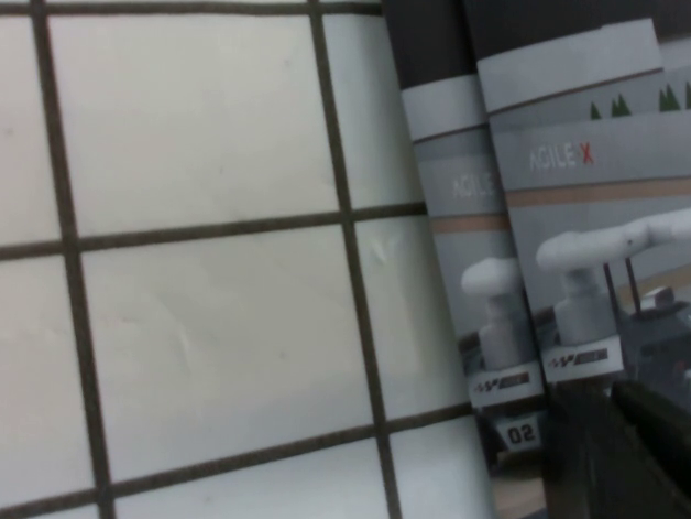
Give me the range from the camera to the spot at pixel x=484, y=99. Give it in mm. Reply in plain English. Maybe 143 mm.
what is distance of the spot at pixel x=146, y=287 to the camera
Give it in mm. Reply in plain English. I'd say 131 mm.
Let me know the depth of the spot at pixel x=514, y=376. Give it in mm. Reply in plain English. Roughly 139 mm from the viewpoint.
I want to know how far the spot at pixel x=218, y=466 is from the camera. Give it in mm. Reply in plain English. Roughly 130 mm from the viewpoint.
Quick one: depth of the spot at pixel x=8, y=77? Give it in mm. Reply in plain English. Roughly 128 mm from the viewpoint.
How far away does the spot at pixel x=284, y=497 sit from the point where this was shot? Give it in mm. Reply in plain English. I'd estimate 133 mm.
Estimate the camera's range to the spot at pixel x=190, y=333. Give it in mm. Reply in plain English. About 133 mm.
